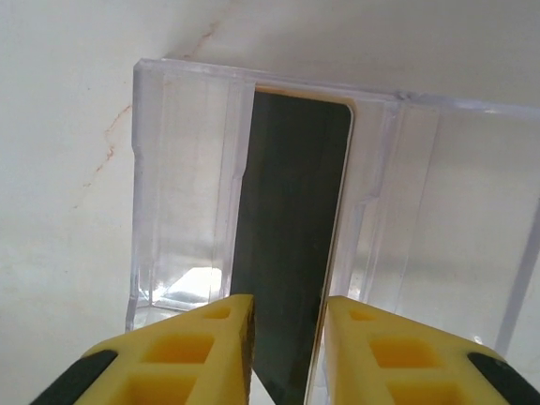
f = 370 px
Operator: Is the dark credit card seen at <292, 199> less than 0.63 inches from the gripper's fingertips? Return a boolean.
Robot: false
